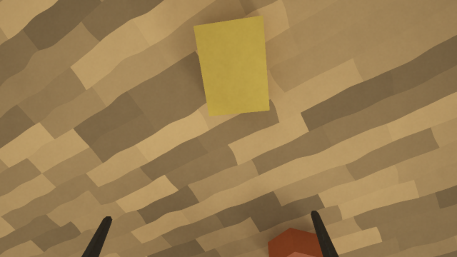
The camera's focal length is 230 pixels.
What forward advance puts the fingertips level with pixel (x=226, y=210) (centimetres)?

About 1.9 cm

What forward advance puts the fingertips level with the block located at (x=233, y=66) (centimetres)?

About 2.6 cm

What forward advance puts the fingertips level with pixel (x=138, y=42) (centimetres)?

About 4.6 cm

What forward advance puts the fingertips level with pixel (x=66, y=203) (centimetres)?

About 2.9 cm

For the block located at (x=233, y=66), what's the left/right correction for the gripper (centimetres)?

Right: 1.1 cm

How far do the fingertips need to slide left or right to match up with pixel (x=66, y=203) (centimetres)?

Left: 9.7 cm

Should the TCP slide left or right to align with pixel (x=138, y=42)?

Left

